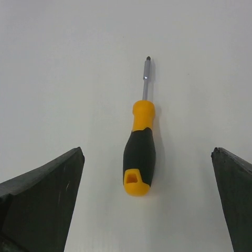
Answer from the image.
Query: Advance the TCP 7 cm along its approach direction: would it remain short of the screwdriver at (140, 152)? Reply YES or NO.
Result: NO
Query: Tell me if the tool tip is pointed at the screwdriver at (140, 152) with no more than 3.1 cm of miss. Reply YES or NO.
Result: NO
